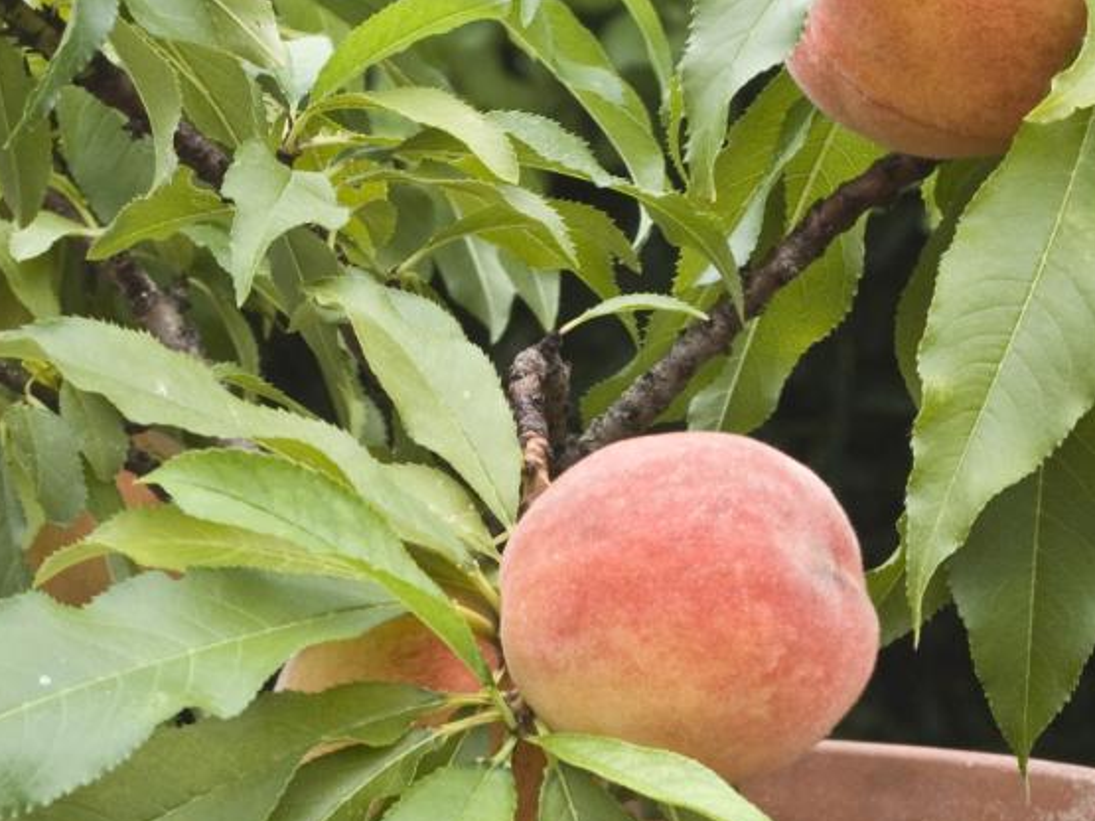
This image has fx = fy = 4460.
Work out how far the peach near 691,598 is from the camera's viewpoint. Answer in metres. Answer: About 0.862 m.
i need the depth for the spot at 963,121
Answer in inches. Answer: The spot at 963,121 sits about 35.9 in away.
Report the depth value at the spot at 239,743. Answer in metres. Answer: The depth is 0.864 m.
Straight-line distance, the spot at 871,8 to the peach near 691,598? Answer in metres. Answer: The distance is about 0.131 m.
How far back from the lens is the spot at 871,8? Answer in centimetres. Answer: Maybe 90.3 cm.
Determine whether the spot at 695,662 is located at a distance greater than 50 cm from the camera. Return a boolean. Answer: True
